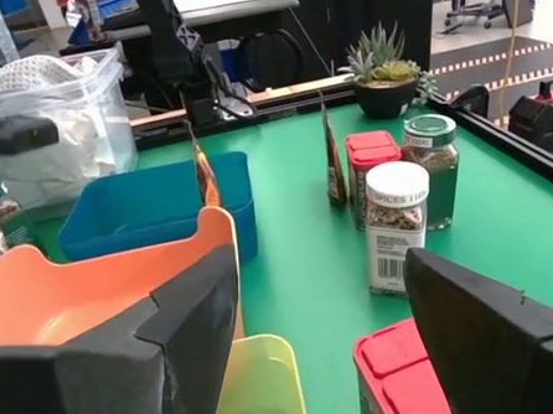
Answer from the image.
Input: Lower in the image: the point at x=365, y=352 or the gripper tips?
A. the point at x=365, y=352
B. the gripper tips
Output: A.
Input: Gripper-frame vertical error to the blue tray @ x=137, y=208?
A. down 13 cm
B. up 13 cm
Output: A.
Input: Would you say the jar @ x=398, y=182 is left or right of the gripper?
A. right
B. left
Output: A.
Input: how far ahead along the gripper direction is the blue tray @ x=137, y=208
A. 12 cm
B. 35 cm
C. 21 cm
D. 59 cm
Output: B.
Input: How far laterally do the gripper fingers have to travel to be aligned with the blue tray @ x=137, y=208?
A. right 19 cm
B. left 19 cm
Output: B.
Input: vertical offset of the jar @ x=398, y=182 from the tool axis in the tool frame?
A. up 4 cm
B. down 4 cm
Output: B.
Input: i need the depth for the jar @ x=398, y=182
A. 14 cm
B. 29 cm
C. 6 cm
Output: B.
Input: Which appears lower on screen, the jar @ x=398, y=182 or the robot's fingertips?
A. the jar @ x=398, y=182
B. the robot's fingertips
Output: B.
